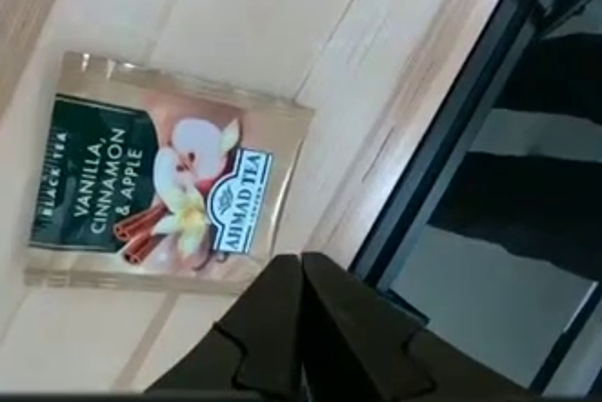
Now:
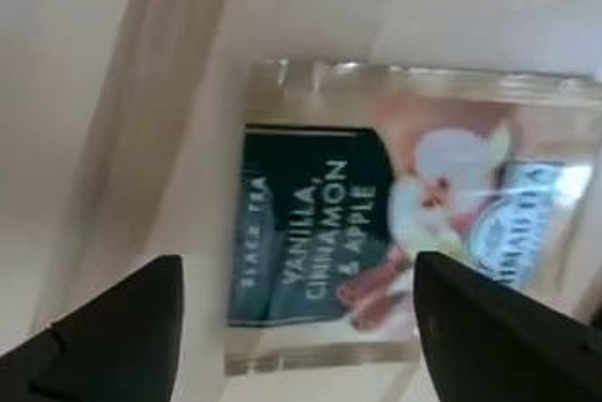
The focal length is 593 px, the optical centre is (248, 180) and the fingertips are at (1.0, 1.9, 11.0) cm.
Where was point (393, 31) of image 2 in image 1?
[164, 49]
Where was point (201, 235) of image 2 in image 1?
[16, 169]
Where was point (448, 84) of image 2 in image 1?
[198, 89]
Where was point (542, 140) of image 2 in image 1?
[260, 137]
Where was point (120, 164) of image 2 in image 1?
out of view
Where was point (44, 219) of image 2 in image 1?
out of view
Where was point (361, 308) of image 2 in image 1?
[130, 243]
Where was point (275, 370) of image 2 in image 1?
[63, 286]
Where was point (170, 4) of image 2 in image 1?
[12, 6]
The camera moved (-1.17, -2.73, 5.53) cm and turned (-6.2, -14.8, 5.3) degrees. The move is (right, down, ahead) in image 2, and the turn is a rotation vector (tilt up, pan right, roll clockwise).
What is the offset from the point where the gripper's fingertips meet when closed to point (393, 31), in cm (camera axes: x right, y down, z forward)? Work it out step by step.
Same point in image 1: (164, 49)
Lens distortion: small
With the camera's turn undone = (164, 49) rotated by (6.2, 14.8, -5.3) degrees = (303, -18)
Shift in x = 303 - 393 = -90 px
Pixels from centre = 303 - 248 = 55 px
Depth = (focal length * move right - pixels from centre * move ahead) / shift = (593 * (-1.17) - 55 * 5.53) / (-90) = (-693.81 - 304.15) / (-90) = -997.96 / (-90) = 11.1 cm
Right of the camera = (x - centre x) * depth / focal length = (393 - 248) * 11.1 / 593 = 2.7 cm
Down from the camera = (y - centre y) * depth / focal length = (31 - 180) * 11.1 / 593 = -2.8 cm
From the fingertips = (right, down, depth) - fingertips = (2.7, -2.8, 11.1) - (1.0, 1.9, 11.0) = (1.7, -4.7, 0.1) cm
If I closed now, would that point be between the fingertips? no
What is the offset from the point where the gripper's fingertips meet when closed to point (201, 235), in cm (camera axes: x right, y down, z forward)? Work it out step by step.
Same point in image 1: (16, 169)
Lens distortion: small
With the camera's turn undone = (16, 169) rotated by (6.2, 14.8, -5.3) degrees = (176, 120)
Shift in y = 120 - 235 = -115 px
Pixels from centre = 120 - 180 = -60 px
Depth = (focal length * move down - pixels from centre * move ahead) / shift = (593 * (-2.73) - (-60) * 5.53) / (-115) = (-1618.89 - (-331.8)) / (-115) = -1287.09 / (-115) = 11.2 cm
Right of the camera = (x - centre x) * depth / focal length = (201 - 248) * 11.2 / 593 = -0.9 cm
Down from the camera = (y - centre y) * depth / focal length = (235 - 180) * 11.2 / 593 = 1.0 cm
From the fingertips = (right, down, depth) - fingertips = (-0.9, 1.0, 11.2) - (1.0, 1.9, 11.0) = (-1.9, -0.9, 0.2) cm
If I closed now, would that point be between the fingertips? maybe
